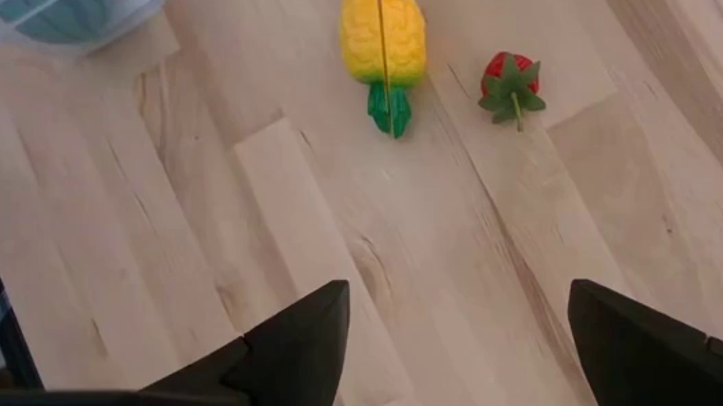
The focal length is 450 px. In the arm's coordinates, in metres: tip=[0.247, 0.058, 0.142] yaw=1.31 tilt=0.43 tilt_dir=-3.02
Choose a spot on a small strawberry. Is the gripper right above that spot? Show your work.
Small strawberry: pixel (512, 81)
Spot straight below the gripper: (487, 263)
Gap right in the image ≈ 0.014 m
Gap up in the image ≈ 0.098 m
Image right, in the arm's axes = (cos(yaw), sin(yaw)) = (cos(1.31), sin(1.31)) = (0.258, 0.966)
Image up, in the arm's axes = (-sin(yaw), cos(yaw)) = (-0.966, 0.258)
Move = gap right × image right + gap up × image up = 0.014 × (0.258, 0.966) + 0.098 × (-0.966, 0.258) = (-0.091, 0.039) m
New position = tip + move = (0.247, 0.058) + (-0.091, 0.039) = (0.156, 0.097) m
Distance to move = √((-0.091)² + 0.039²) = 0.099 m
Lined up (within 0.02 m)? 0.099 ≥ 0.02, so no
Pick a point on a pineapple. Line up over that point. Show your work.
Pineapple: pixel (371, 59)
Spot straight below the gripper: (487, 263)
Gap right in the image ≈ -0.060 m
Gap up in the image ≈ 0.110 m
Image right, in the arm's axes = (cos(yaw), sin(yaw)) = (cos(1.31), sin(1.31)) = (0.258, 0.966)
Image up, in the arm's axes = (-sin(yaw), cos(yaw)) = (-0.966, 0.258)
Move = gap right × image right + gap up × image up = -0.060 × (0.258, 0.966) + 0.110 × (-0.966, 0.258) = (-0.122, -0.030) m
New position = tip + move = (0.247, 0.058) + (-0.122, -0.030) = (0.125, 0.028) m
Distance to move = √((-0.122)² + (-0.030)²) = 0.126 m
Lined up before moving (within 0.02 m)? 0.126 ≥ 0.02, so no
